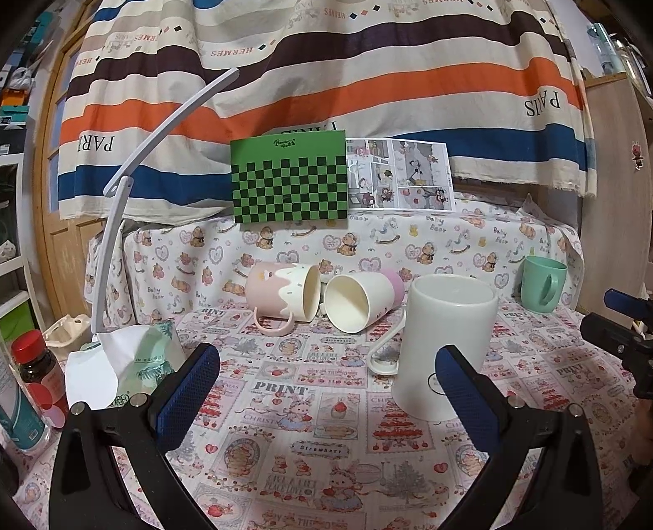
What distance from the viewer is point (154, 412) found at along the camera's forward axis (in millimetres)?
56

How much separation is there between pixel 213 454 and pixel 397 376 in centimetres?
16.8

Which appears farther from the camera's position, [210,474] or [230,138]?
[230,138]

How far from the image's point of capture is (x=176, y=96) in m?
0.32

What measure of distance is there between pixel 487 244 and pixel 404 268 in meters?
0.16

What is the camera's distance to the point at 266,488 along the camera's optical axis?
119 millimetres

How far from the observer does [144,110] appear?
0.33 metres

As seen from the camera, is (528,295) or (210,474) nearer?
(210,474)

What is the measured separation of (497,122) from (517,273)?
0.29 metres

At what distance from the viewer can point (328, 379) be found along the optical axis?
240 millimetres

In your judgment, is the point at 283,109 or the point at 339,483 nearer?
the point at 339,483

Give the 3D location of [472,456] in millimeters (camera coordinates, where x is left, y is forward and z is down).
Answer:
(-111, 128, 144)

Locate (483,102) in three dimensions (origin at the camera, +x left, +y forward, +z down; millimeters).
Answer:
(-300, 347, -314)

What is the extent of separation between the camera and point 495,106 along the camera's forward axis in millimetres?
336

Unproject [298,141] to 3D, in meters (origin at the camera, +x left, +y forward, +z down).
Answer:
(0.040, 0.330, -0.176)

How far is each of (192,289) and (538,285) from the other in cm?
61.6

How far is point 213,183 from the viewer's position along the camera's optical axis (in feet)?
1.37

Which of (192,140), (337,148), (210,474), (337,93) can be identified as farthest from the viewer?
(337,93)

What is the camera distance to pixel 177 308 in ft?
1.46

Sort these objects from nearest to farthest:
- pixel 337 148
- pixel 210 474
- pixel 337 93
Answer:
pixel 210 474 < pixel 337 148 < pixel 337 93

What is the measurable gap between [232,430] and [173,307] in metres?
0.36

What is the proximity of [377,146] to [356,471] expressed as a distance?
514 millimetres

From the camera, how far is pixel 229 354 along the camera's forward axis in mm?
279
